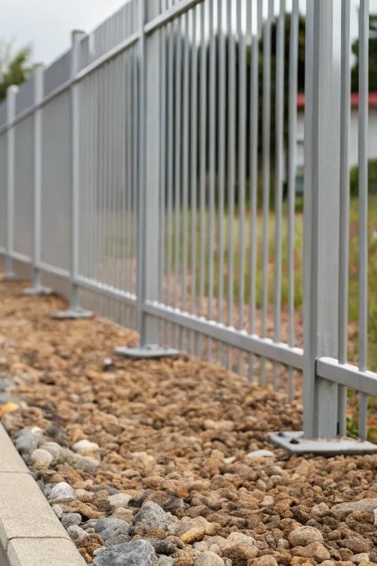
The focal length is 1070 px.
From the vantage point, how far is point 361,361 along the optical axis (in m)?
3.70

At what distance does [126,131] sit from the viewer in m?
6.88

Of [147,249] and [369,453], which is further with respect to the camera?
[147,249]

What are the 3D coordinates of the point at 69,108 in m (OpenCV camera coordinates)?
(-0.99, -1.45, 8.81)

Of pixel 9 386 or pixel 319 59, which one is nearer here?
pixel 319 59

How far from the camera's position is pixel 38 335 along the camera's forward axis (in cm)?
761

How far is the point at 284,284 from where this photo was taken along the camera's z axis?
23.2 feet

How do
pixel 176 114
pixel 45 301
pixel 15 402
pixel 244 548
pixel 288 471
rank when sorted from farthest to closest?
pixel 45 301 → pixel 176 114 → pixel 15 402 → pixel 288 471 → pixel 244 548

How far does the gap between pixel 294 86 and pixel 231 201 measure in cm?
89

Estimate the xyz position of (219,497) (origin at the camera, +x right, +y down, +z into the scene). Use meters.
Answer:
(0.10, 0.67, 3.38)

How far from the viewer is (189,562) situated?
8.97 ft

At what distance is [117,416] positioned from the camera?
484cm

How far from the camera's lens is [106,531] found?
2.99 metres

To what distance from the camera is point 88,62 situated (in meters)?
8.24

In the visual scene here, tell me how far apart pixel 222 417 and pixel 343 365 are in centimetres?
100

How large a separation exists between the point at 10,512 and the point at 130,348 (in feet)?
11.0

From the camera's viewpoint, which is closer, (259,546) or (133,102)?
(259,546)

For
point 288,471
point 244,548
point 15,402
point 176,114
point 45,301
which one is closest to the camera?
point 244,548

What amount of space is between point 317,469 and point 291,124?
1369mm

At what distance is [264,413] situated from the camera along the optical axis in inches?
183

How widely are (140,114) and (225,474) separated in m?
3.13

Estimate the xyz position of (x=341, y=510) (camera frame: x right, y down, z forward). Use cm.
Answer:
(45, 66, 315)

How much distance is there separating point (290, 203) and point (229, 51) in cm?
101
